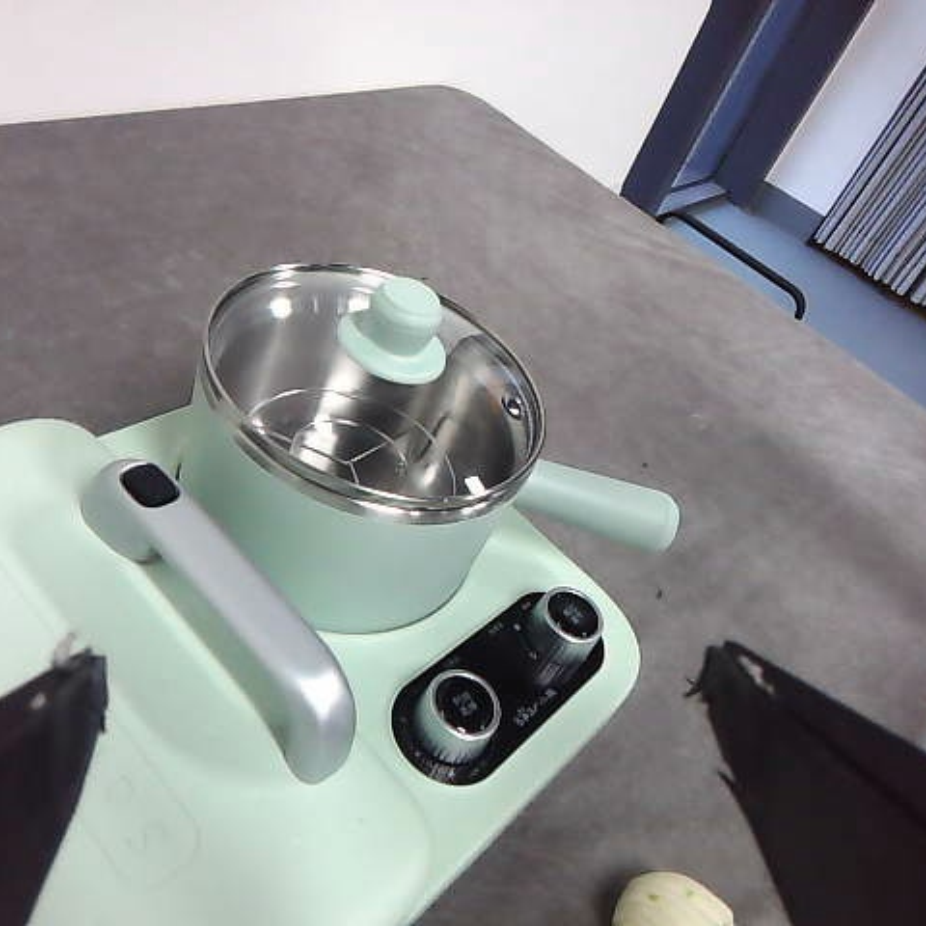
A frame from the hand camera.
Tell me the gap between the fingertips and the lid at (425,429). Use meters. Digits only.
0.268

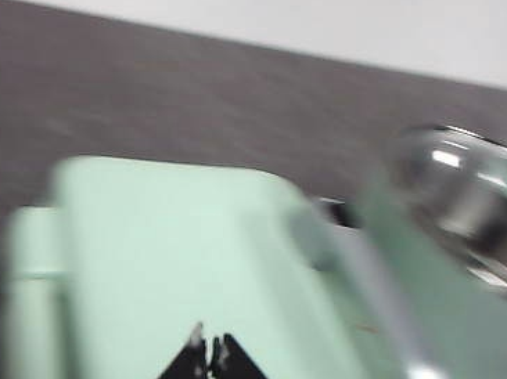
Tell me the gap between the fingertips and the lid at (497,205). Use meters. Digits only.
0.299

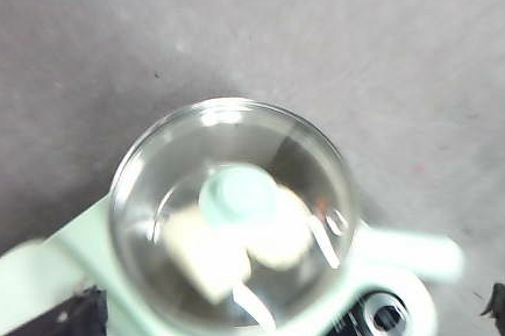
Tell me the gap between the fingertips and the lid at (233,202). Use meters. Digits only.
0.168

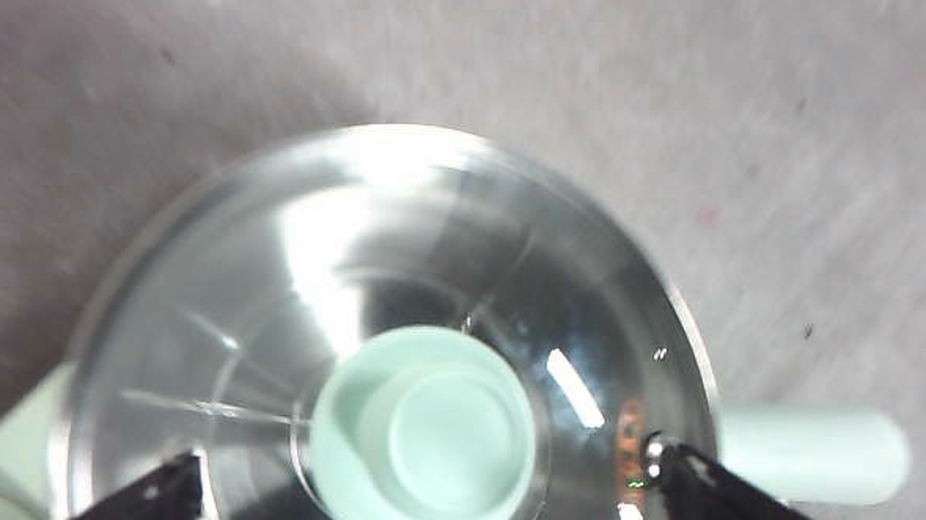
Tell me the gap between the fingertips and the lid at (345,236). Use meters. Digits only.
0.083

